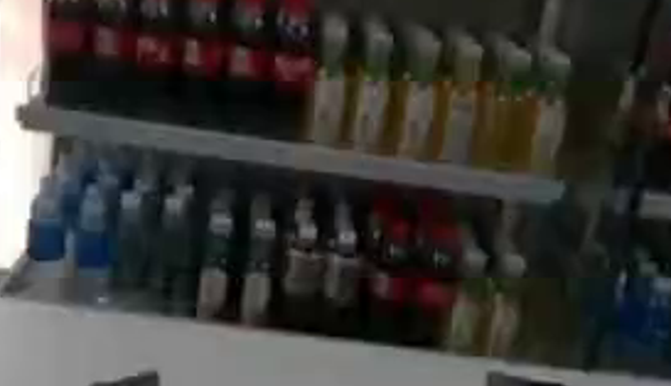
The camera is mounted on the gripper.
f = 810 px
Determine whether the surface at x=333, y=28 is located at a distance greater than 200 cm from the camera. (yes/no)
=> No.
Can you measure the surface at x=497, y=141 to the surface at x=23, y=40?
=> Around 112.2 cm.
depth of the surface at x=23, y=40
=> The depth is 181.7 cm.
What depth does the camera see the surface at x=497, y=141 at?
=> Roughly 134.7 cm from the viewpoint.
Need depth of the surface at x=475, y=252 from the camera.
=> It's 141.1 cm away.
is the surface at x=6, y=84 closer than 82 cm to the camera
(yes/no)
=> No.
